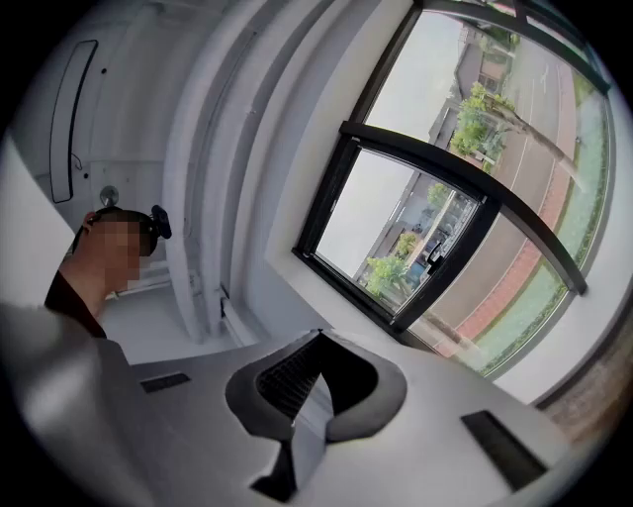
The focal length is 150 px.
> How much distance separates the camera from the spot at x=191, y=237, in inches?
61.9
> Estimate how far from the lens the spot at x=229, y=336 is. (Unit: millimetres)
1311
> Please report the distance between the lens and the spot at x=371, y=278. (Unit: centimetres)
89.9
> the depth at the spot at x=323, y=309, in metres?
0.737
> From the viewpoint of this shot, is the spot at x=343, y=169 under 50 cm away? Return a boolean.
False
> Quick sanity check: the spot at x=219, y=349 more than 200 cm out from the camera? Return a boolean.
False
